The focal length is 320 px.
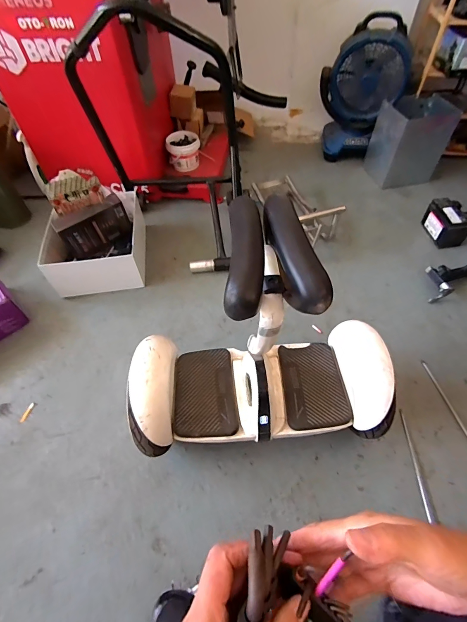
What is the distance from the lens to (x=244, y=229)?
35.7 centimetres

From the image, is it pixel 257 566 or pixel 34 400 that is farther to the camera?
pixel 34 400

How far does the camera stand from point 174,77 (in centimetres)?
141.4

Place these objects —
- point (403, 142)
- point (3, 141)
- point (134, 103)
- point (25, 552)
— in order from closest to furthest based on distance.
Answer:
point (25, 552) → point (134, 103) → point (403, 142) → point (3, 141)

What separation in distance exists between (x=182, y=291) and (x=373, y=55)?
121.3 centimetres

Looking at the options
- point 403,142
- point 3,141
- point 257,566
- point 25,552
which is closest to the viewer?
point 257,566

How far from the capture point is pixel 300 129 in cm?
168.4

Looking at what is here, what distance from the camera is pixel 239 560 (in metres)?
0.248

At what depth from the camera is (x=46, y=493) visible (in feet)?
2.429

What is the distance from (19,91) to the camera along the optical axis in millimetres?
1106

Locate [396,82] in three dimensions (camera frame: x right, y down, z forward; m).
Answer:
(0.658, -0.920, 1.278)

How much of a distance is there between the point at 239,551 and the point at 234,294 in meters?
0.218

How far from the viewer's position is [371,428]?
62.9 centimetres

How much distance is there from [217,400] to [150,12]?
0.916 metres

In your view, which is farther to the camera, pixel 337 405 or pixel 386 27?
pixel 386 27

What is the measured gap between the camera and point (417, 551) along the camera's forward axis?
21.6cm

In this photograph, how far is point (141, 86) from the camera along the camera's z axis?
1.095 m

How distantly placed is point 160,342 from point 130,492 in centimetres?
36.0

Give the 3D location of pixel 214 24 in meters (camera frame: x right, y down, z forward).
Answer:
(-0.075, -1.119, 1.242)

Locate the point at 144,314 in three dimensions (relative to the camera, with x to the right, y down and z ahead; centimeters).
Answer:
(-28.8, 1.1, 102.3)

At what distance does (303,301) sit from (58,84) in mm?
1254

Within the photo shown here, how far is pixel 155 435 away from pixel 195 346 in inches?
14.22

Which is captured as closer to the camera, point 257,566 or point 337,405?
point 257,566
